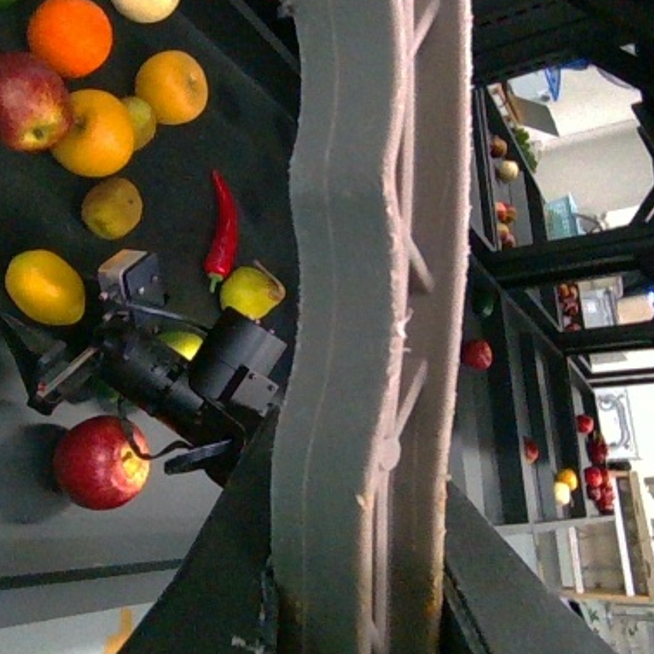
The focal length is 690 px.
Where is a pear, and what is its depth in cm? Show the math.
Position in the image: (253, 291)
Opposite edges: (230, 274), (268, 312)
Apparent size = √((268 - 230)² + (312 - 274)²) = 54 px
Actual size ≈ 6.6 cm
Depth = focal length × actual size / apparent size = 690 × 6.6 / 54 = 84.3 cm
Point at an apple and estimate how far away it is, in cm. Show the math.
Position in the image: (26, 101)
Opposite edges: (26, 52), (26, 151)
Apparent size = 151 - 52 = 99 px
Actual size ≈ 8.3 cm
Depth = focal length × actual size / apparent size = 690 × 8.3 / 99 = 57.8 cm
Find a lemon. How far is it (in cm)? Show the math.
Position in the image: (111, 205)
Opposite edges: (90, 230), (134, 186)
Apparent size = √((134 - 90)² + (230 - 186)²) = 62 px
Actual size ≈ 6.2 cm
Depth = focal length × actual size / apparent size = 690 × 6.2 / 62 = 69.0 cm
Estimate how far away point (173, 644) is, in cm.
5.9
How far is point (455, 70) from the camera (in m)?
0.07
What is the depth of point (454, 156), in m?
0.07
